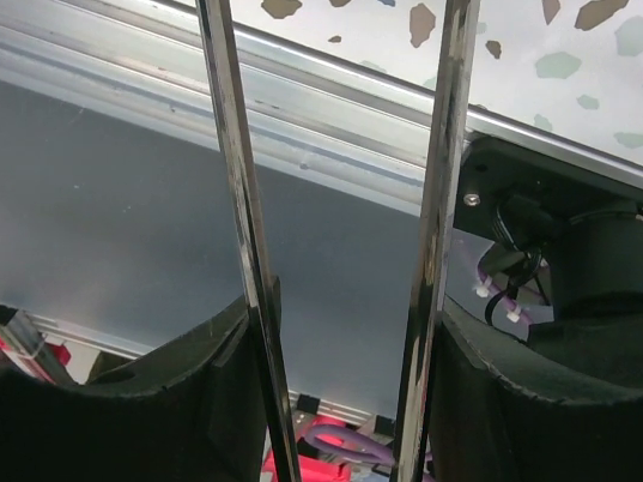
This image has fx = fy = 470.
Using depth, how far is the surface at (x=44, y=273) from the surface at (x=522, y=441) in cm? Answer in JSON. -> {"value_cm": 56.1}
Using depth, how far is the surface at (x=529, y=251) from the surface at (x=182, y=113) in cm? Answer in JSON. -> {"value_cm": 23.0}
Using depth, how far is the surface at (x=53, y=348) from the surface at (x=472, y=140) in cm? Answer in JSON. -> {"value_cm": 73.7}
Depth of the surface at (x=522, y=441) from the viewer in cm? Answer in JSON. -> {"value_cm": 5.7}
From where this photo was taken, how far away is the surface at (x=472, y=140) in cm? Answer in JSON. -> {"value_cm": 25.3}
